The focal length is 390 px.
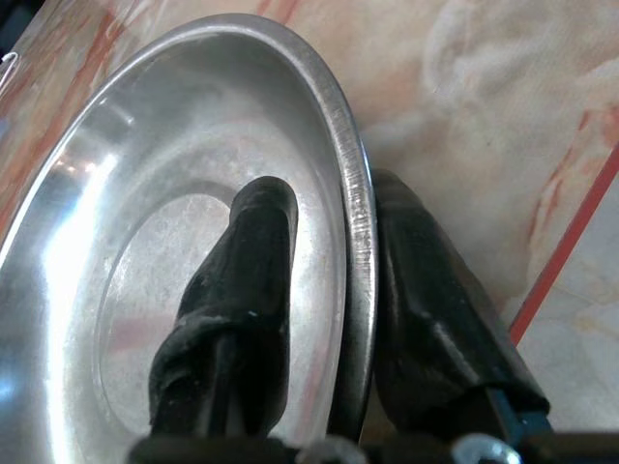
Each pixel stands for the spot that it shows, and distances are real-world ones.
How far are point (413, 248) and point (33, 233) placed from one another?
0.639 ft

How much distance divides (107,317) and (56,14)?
0.582 metres

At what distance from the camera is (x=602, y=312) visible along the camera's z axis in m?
0.086

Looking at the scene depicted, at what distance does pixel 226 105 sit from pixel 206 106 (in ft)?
0.039

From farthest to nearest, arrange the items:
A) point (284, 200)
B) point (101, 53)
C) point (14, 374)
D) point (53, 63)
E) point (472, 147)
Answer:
point (53, 63), point (101, 53), point (14, 374), point (472, 147), point (284, 200)

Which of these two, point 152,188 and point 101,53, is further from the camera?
point 101,53

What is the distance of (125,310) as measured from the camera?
16.7 cm

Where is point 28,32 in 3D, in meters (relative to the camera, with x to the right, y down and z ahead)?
(-0.461, -0.320, 0.642)

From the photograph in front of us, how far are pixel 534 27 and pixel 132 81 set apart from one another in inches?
5.94

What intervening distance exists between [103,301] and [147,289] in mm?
34

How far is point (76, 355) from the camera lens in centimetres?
17.6

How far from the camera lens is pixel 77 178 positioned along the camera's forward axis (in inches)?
7.39

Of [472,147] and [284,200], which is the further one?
[472,147]

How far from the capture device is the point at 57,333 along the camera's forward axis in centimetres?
18.5

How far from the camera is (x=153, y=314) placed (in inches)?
6.08

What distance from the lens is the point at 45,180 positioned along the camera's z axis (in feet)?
0.615

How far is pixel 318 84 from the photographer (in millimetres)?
95

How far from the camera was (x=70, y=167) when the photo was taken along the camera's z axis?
0.186 meters

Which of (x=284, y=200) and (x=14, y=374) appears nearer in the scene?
(x=284, y=200)

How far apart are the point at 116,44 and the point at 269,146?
0.280m

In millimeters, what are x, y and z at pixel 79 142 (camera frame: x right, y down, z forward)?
(-107, -39, 182)

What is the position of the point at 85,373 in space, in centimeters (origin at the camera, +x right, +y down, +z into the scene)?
(-9.7, 6.4, 16.9)

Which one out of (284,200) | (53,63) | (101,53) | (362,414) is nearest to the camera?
(362,414)
